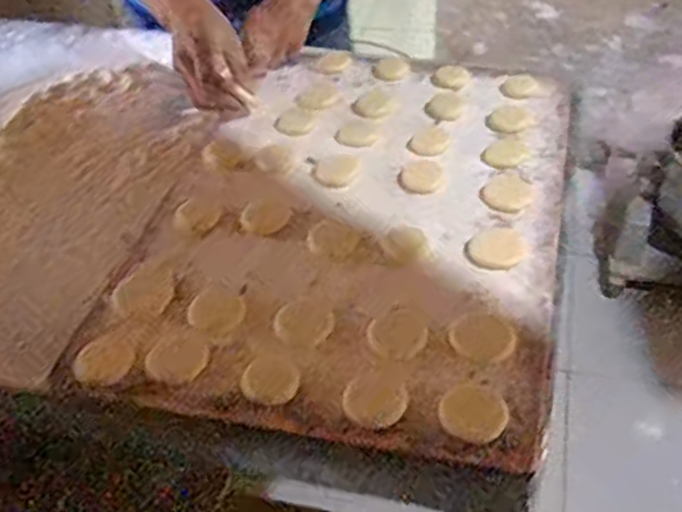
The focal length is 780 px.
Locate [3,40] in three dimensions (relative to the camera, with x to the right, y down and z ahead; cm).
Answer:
(-51.3, -32.8, 119.0)

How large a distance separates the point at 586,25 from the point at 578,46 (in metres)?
0.070

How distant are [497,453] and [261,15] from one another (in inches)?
27.38

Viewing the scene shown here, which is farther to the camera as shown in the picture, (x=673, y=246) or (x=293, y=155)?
(x=673, y=246)

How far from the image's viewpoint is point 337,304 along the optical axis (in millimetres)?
742

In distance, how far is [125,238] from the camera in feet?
2.813

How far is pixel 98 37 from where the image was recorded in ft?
3.847

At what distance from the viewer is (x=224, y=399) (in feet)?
2.195

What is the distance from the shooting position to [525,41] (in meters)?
2.197

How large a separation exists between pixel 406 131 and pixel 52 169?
430 mm

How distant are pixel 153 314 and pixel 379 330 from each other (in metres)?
0.214

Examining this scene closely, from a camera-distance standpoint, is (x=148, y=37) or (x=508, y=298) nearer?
(x=508, y=298)

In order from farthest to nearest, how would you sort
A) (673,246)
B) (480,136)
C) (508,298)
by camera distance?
(673,246)
(480,136)
(508,298)

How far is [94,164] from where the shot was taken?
0.950 metres

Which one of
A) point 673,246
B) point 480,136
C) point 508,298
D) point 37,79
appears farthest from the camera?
point 673,246

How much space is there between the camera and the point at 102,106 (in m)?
1.068

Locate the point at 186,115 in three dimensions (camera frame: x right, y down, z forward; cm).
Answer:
(-20.5, -18.7, 103.8)

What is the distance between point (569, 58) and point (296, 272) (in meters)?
1.676

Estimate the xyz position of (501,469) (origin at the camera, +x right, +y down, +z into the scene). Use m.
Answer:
(0.125, 0.166, 0.606)

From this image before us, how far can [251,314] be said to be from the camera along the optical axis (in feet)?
2.420

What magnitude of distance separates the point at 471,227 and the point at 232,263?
0.810ft

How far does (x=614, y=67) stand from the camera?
7.048 ft

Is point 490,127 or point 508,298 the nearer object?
point 508,298
